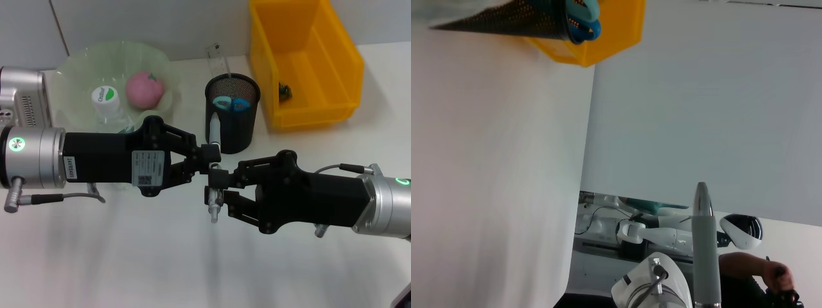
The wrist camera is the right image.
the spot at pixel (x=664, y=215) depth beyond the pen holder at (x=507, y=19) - 189.8 cm
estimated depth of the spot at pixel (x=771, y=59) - 73.3 cm
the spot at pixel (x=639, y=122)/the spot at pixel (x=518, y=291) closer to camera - the spot at pixel (x=518, y=291)
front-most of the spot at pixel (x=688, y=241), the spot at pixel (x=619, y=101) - the spot at pixel (x=619, y=101)
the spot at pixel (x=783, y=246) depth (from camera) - 223.9 cm
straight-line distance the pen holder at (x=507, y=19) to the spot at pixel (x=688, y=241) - 171.9 cm
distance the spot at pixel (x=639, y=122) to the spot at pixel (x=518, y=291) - 40.7 cm
